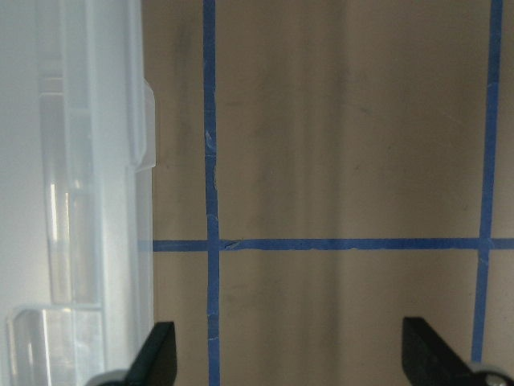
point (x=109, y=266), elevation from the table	14.4cm.
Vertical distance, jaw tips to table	16.4cm.
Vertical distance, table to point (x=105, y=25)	13.0cm.
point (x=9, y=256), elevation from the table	2.2cm.
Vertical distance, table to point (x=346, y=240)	0.0cm.
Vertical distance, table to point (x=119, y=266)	14.2cm.
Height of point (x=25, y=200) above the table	2.3cm.
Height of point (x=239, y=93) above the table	0.0cm.
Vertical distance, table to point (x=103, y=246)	14.6cm.
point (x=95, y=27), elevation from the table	13.2cm.
